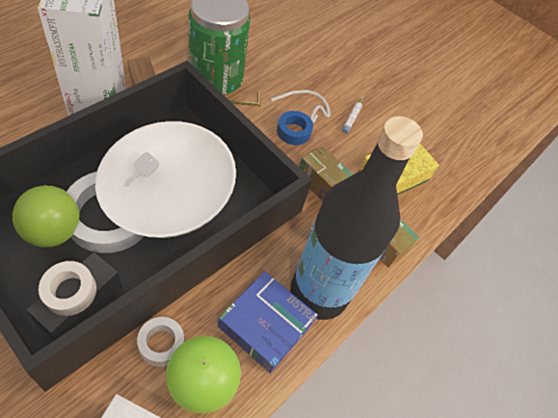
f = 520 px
Prompt: Checking: how far is the key @ (x=143, y=167) from my camera right now?
Response: 65.2cm

Prompt: Is the camera more than 44cm away from the pen @ (x=352, y=117)?
Response: yep

Prompt: From where this photo was taken, how far away is the bottle @ (x=355, y=224)?
Response: 46.4cm

Prompt: Which is closest to the camera between the point at (x=162, y=47) and the point at (x=87, y=58)?
Response: the point at (x=87, y=58)

